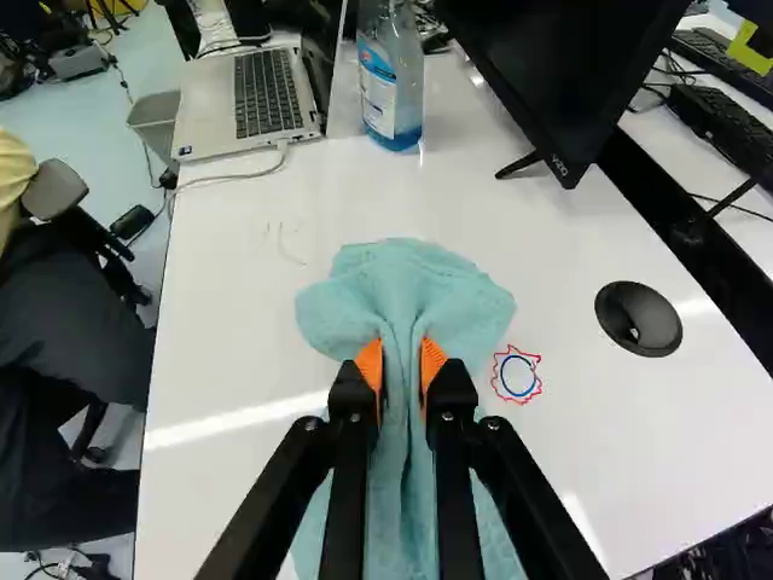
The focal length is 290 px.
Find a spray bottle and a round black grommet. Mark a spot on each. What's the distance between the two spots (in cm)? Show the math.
Spray bottle: pixel (391, 85), depth ≈ 35.7 cm
Round black grommet: pixel (638, 319), depth ≈ 30.6 cm
Offset across the image ≈ 39.1 cm
Depth offset = 35.7 − 30.6 = 5.1 cm
Total distance = √(offset across the image² + depth offset²) = √(39.1² + 5.1²) = 39.4 cm
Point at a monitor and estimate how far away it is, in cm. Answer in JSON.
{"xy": [562, 73], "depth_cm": 30.6}
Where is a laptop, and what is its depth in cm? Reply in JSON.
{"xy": [248, 99], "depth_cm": 48.4}
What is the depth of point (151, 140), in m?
1.219
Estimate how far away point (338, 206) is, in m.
0.387
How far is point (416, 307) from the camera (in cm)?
19.4
